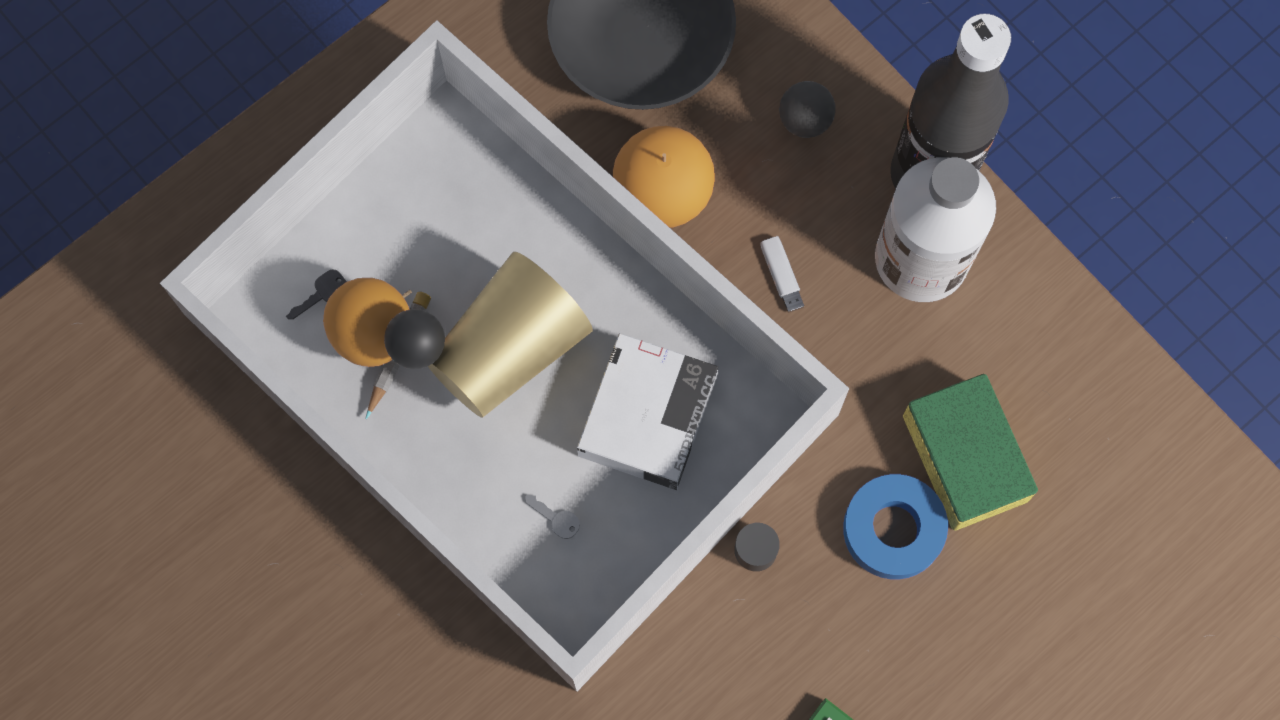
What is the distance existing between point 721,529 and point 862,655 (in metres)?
0.131

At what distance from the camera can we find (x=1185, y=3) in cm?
226.9

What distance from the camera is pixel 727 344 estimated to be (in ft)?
4.604

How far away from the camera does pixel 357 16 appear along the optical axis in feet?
7.435

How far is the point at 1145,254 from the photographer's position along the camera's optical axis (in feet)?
7.193

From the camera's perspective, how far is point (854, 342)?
140.7cm

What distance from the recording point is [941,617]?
1357 mm

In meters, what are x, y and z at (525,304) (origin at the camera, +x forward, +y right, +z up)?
(1.335, -0.076, 0.037)

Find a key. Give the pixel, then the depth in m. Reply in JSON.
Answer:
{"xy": [322, 292], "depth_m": 1.409}

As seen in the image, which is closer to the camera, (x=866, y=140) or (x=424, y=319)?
(x=424, y=319)

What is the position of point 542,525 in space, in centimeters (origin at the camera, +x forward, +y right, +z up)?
(137.0, -6.6, -11.2)

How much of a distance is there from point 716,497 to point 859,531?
0.100m

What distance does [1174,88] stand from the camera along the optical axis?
7.358ft

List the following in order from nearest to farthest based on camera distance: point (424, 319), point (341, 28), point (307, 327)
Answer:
point (424, 319) < point (307, 327) < point (341, 28)

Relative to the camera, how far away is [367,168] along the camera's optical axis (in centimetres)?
143.7

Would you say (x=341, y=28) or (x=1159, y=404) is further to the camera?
(x=341, y=28)

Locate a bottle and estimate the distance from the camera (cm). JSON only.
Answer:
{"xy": [957, 100], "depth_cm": 127.0}

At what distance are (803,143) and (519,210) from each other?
8.21 inches

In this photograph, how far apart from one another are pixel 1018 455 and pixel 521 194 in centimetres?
39.1
